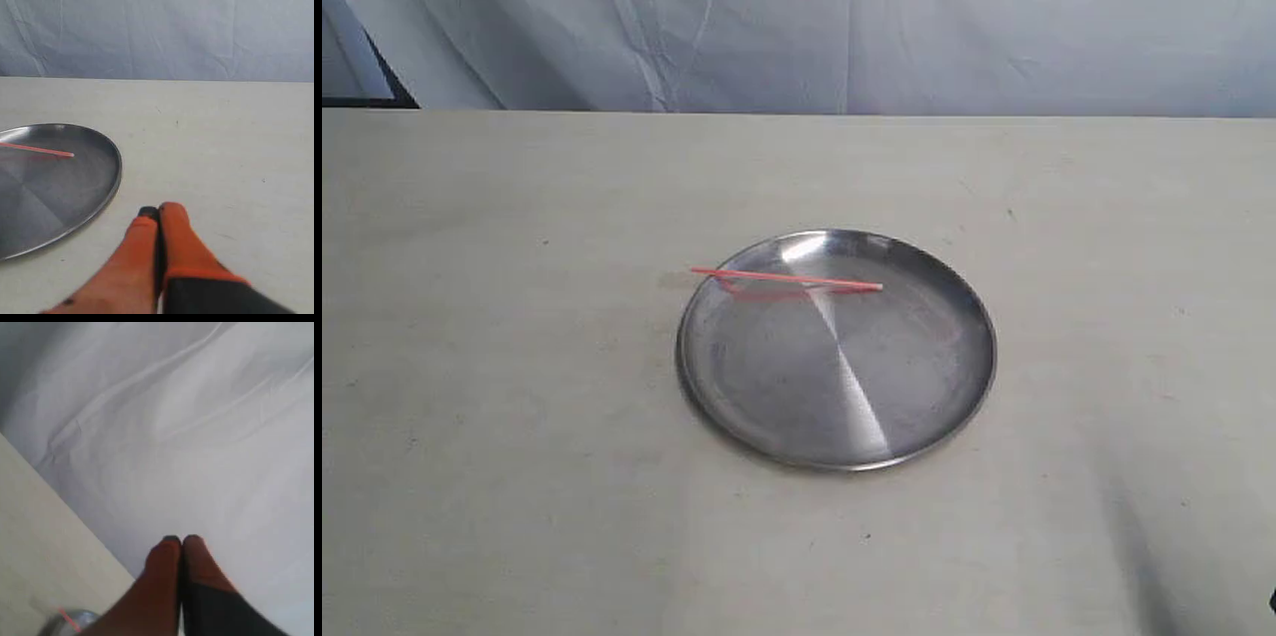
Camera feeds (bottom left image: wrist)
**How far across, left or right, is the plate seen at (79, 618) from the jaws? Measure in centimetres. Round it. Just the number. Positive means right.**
-15

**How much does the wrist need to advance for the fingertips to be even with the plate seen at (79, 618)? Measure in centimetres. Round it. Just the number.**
29

